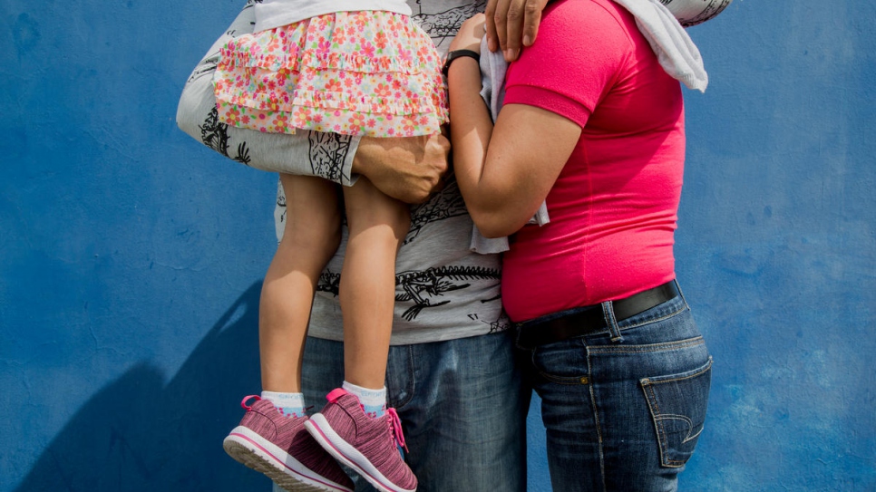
(1) Estimate the camera's range to the child's floral skirt at x=335, y=78.
Solution: 1.50 meters.
(2) The black leather belt is less than 2 meters from camera, true? (Y/N)
Solution: Y.
(3) How much farther than the surface at x=313, y=131 is the surface at x=92, y=101 from the camera?
Solution: 0.54 meters.
(4) How far are the child's floral skirt at x=335, y=78 and the black leather belt at x=591, y=318 from each other?
Solution: 0.51 meters.
(5) So how far away from us is the surface at x=518, y=43 in this picture?
Solution: 1.45 meters.
(6) Quick sanity check: the surface at x=596, y=418 more than 3.7 meters out from the camera? (Y/N)
Solution: N.
